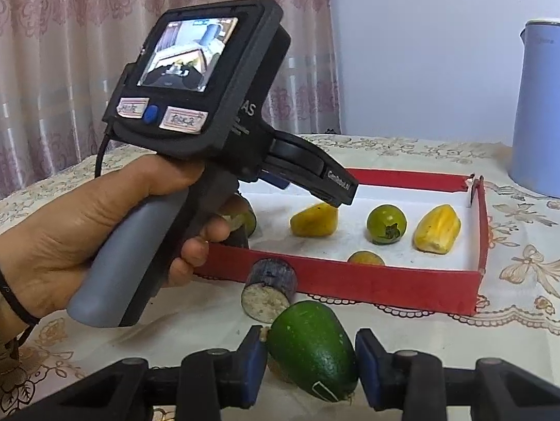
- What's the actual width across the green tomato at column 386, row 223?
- It measures about 3.5 cm.
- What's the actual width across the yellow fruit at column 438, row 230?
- It measures about 3.5 cm.
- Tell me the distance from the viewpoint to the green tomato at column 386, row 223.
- That's 32.4 cm.
